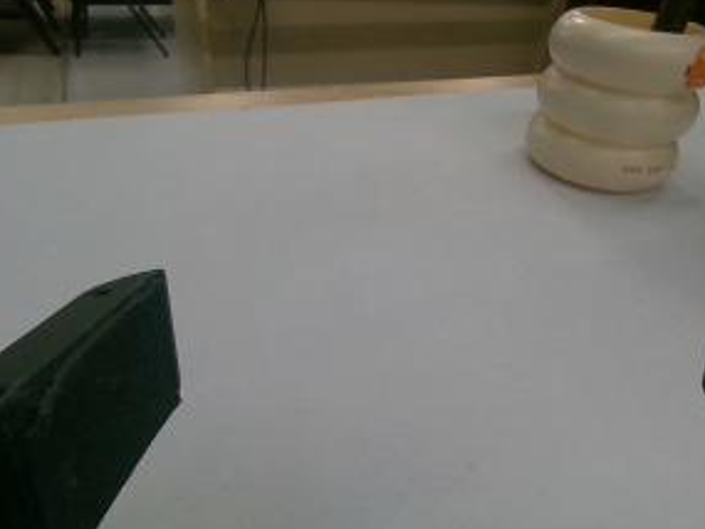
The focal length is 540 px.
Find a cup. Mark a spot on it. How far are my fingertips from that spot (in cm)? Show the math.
Where the fingertips would meet: pixel (431, 289), depth: about 11.2 cm
Cup: pixel (624, 75), depth: about 31.0 cm
Forward = object depth - fingertip depth = 31.0 - 11.2 = 19.8 cm
Right of the fingertips: about 13.0 cm
Down from the fingertips: about -12.1 cm
Distance = sqrt(forward^2 + right^2 + down^2) = sqrt(19.8^2 + 13.0^2 + (-12.1)^2) = 26.6 cm
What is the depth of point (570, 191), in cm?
35.3
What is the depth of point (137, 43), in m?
3.06
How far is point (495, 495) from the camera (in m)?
0.17
